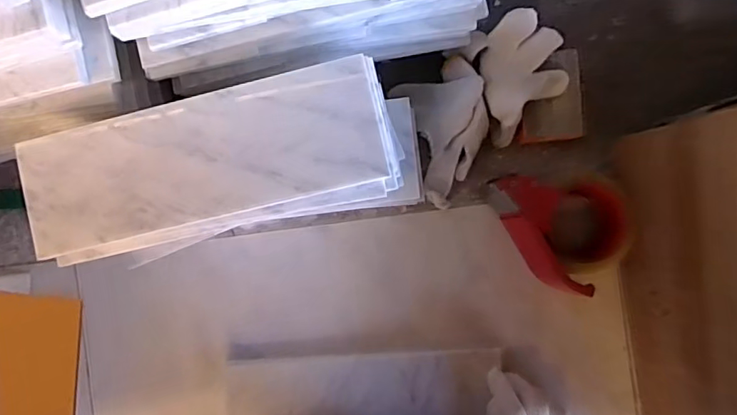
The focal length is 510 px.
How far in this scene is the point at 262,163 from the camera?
41.5cm

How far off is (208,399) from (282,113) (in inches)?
13.68

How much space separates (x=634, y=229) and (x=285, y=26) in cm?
39.2

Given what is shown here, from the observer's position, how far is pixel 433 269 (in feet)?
1.878

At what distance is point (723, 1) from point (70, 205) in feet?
2.259

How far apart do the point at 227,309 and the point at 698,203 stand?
0.462m

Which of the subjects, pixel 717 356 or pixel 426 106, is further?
pixel 426 106

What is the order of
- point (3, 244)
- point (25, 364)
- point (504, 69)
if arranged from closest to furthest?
point (25, 364) < point (504, 69) < point (3, 244)

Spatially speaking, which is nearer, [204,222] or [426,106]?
[204,222]

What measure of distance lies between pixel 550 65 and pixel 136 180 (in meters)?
0.431

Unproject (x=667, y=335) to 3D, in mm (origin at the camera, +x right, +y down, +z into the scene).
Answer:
(271, 118, 493)

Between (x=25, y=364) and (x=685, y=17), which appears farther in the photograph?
(x=685, y=17)

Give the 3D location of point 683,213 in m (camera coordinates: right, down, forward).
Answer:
(0.260, 0.006, 0.452)

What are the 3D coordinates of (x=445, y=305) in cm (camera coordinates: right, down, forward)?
(8.4, 10.9, 57.3)

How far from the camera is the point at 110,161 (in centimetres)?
41.2

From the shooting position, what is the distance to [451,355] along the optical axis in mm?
571

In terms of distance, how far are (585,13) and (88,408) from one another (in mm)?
725

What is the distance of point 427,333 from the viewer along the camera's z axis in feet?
1.875

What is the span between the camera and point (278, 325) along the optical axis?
22.51 inches

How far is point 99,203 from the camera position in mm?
414

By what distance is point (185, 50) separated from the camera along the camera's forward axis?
1.445ft

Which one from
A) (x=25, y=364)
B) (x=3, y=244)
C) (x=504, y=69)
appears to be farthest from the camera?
(x=3, y=244)

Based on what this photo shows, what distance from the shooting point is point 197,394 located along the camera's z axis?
56.0 centimetres
